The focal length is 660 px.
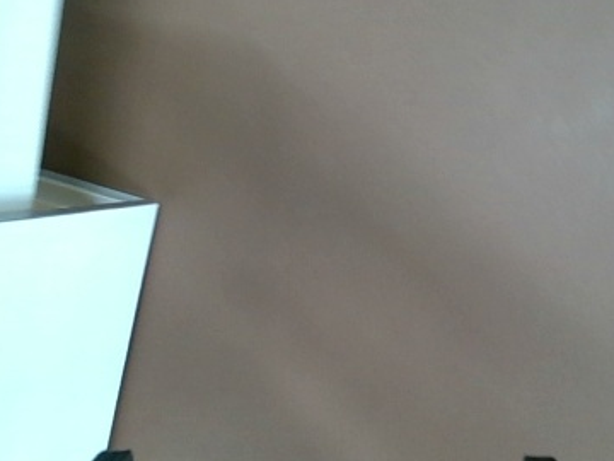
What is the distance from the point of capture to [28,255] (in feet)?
1.502

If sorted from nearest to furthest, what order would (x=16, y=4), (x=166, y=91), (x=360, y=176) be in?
1. (x=16, y=4)
2. (x=360, y=176)
3. (x=166, y=91)

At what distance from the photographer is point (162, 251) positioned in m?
0.596

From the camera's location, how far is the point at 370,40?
51.9 cm

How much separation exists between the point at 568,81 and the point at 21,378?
0.453 meters

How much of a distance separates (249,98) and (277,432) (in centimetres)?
28.8

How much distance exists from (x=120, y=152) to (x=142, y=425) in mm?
249

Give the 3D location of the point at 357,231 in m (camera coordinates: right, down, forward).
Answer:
(0.042, 0.001, 0.540)

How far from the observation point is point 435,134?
511 mm

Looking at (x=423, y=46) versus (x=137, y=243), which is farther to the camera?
(x=137, y=243)

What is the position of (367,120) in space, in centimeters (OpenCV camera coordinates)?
(4.9, -8.8, 52.7)

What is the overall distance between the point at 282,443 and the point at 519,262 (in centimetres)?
25.9

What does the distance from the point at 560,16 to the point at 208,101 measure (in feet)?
0.950

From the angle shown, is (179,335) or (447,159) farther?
(179,335)

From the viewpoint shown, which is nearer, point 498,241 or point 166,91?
point 498,241

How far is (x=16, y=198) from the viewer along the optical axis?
469 millimetres

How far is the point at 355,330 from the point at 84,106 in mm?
308

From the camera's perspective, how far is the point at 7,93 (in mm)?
443

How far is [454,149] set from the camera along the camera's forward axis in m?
0.508

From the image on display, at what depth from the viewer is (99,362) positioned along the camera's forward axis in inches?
22.84

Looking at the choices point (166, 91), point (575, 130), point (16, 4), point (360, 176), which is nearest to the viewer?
point (16, 4)

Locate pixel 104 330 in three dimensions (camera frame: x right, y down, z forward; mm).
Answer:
(-167, 83, 571)

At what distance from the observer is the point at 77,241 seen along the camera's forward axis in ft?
1.642
